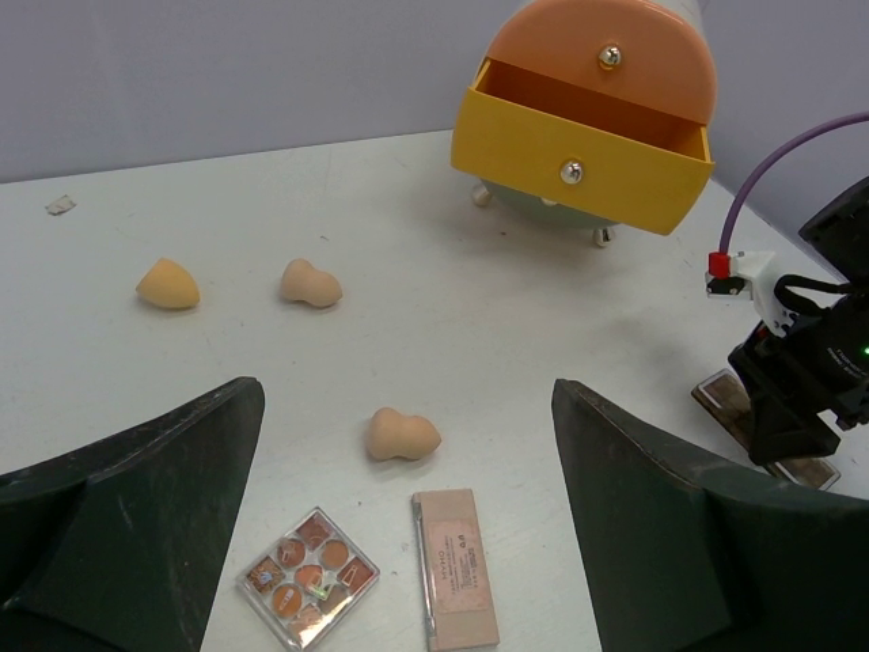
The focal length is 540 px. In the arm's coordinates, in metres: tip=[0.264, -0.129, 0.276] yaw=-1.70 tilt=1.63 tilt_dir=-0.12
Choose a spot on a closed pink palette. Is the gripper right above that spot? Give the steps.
Closed pink palette: pixel (455, 568)
Where the gripper would land: (349, 629)
Error right in the picture: about 0.069 m
Error up in the picture: about 0.039 m
Picture right, in the arm's axes = (cos(yaw), sin(yaw)) = (cos(-1.70), sin(-1.70)) = (-0.129, -0.992)
Picture up, in the arm's axes = (-sin(yaw), cos(yaw)) = (0.992, -0.129)
Move = error right * picture right + error up * picture up = 0.069 * (-0.129, -0.992) + 0.039 * (0.992, -0.129) = (0.030, -0.073) m
New position = tip + move = (0.264, -0.129) + (0.030, -0.073) = (0.294, -0.202) m
Length of the move = sqrt(0.030^2 + (-0.073)^2) = 0.079 m
Lined up (within 0.02 m)? 0.079 >= 0.02, so no
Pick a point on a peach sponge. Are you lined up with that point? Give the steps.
Peach sponge: pixel (402, 435)
Where the gripper would land: (349, 629)
Error right in the picture: about 0.025 m
Error up in the picture: about 0.124 m
Picture right, in the arm's axes = (cos(yaw), sin(yaw)) = (cos(-1.70), sin(-1.70)) = (-0.129, -0.992)
Picture up, in the arm's axes = (-sin(yaw), cos(yaw)) = (0.992, -0.129)
Move = error right * picture right + error up * picture up = 0.025 * (-0.129, -0.992) + 0.124 * (0.992, -0.129) = (0.120, -0.041) m
New position = tip + move = (0.264, -0.129) + (0.120, -0.041) = (0.384, -0.170) m
Length of the move = sqrt(0.120^2 + (-0.041)^2) = 0.127 m
Lined up (within 0.02 m)? 0.127 >= 0.02, so no
